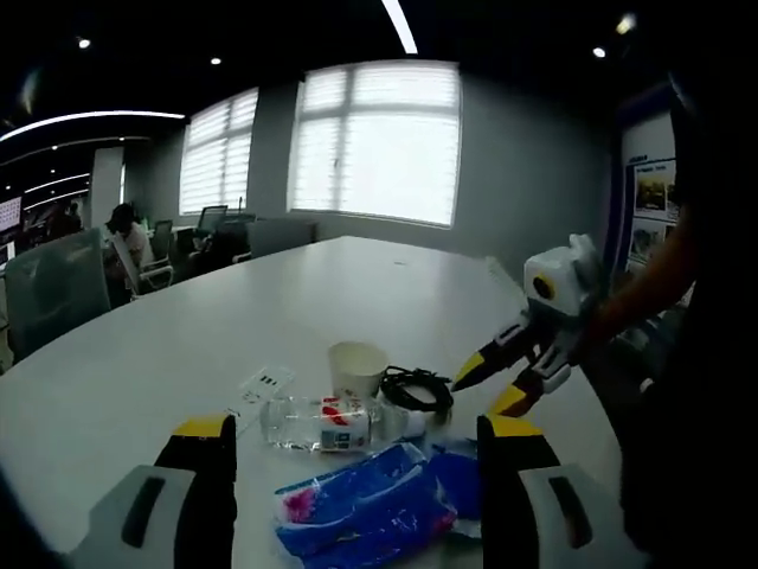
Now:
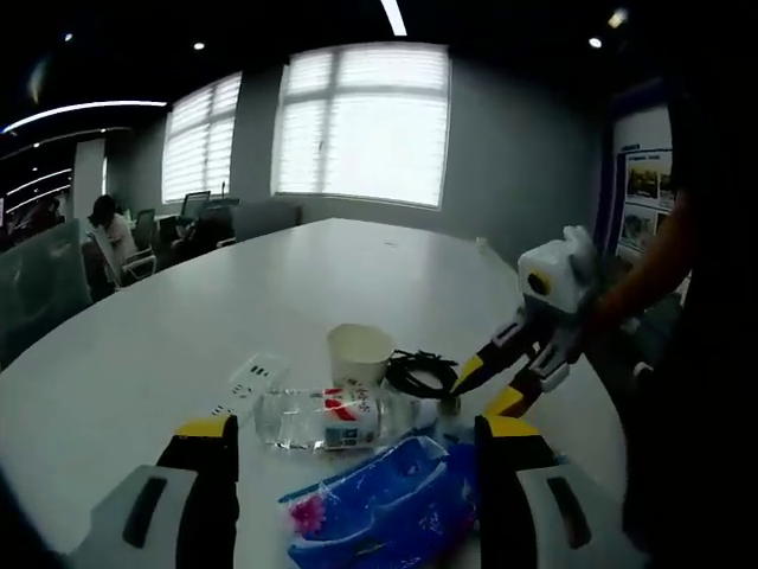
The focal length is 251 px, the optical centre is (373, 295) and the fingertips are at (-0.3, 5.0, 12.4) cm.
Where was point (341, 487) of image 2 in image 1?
[331, 483]
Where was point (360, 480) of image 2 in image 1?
[350, 479]
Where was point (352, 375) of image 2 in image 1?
[348, 386]
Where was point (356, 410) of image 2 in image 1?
[350, 417]
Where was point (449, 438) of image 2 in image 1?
[436, 448]
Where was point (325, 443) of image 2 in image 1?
[321, 445]
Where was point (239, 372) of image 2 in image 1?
[249, 381]
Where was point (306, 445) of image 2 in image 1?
[303, 445]
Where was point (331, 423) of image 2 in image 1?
[326, 427]
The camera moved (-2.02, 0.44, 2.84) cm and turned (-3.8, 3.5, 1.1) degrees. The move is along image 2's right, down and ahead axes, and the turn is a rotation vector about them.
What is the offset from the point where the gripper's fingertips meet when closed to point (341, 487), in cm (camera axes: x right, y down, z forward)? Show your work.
Match in image 1: (331, 483)
Lens distortion: too large to triangulate
Depth by eye ≈ 16.9 cm
Right of the camera ≈ -2.7 cm
Down from the camera ≈ 16.6 cm
Offset = (right, down, depth) - fingertips = (-2.7, 16.6, 16.9) - (-0.3, 5.0, 12.4) = (-2.4, 11.6, 4.5) cm
If I closed now, would that point be between the fingertips? no
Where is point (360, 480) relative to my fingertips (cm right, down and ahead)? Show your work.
Match in image 1: (350, 479)
Lens distortion: too large to triangulate
Depth by eye ≈ 17.5 cm
Right of the camera ≈ -1.1 cm
Down from the camera ≈ 16.1 cm
Offset = (right, down, depth) - fingertips = (-1.1, 16.1, 17.5) - (-0.3, 5.0, 12.4) = (-0.8, 11.1, 5.1) cm
If I closed now, would that point be between the fingertips? no
